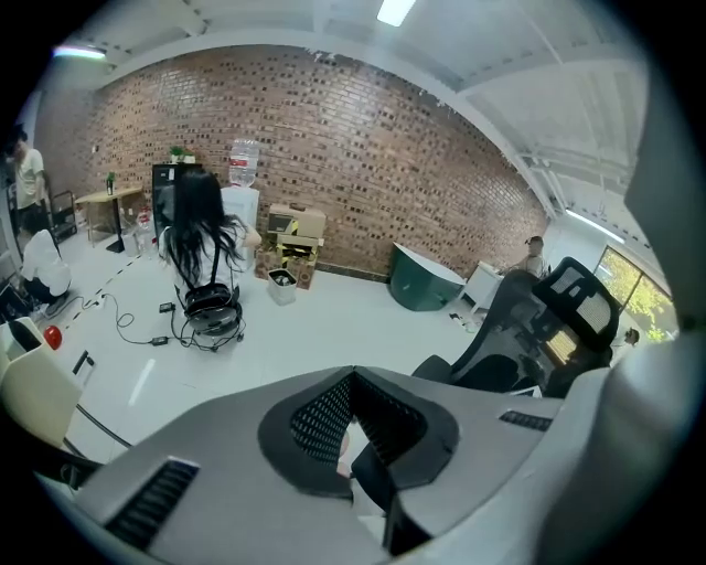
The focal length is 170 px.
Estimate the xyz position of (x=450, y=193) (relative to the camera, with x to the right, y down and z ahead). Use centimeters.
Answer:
(122.2, -108.8, 180.3)

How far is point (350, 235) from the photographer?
1.992 m

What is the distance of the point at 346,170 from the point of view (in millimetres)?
1605

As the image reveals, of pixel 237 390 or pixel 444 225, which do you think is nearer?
pixel 237 390

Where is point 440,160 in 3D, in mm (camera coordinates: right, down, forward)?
(1015, -1397, 1581)

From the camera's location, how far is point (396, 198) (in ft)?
5.914

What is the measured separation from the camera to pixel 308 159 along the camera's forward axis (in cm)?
149.9

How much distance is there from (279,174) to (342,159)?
69.5 centimetres

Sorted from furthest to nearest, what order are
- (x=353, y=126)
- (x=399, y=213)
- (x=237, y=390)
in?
1. (x=399, y=213)
2. (x=353, y=126)
3. (x=237, y=390)

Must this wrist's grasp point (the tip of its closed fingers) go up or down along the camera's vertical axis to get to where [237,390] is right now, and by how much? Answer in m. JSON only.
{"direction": "down", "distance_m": 0.690}

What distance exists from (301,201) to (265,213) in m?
0.453

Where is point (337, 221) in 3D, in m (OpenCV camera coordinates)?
(-0.201, -0.682, 1.883)

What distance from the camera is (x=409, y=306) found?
80.40 inches

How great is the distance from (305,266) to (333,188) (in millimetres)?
916

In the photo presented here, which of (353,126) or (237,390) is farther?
(353,126)

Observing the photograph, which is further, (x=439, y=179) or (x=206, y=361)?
(x=439, y=179)

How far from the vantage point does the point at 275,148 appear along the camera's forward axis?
1.387 meters

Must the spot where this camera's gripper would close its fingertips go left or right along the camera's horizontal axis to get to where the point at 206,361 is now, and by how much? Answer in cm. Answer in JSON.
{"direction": "left", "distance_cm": 107.8}

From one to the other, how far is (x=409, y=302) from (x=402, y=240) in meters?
0.817

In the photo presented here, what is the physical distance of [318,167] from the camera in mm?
1555

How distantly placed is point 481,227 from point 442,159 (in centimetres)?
119.7

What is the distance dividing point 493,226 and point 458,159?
123.4cm

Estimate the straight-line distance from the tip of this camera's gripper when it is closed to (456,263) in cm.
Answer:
277.7

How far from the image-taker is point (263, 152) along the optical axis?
4.547 ft

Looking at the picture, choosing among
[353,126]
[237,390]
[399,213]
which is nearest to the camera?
[237,390]

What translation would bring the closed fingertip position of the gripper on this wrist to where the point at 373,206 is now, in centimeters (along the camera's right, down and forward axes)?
(21.6, -89.9, 173.2)

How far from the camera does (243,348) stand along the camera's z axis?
1115 millimetres
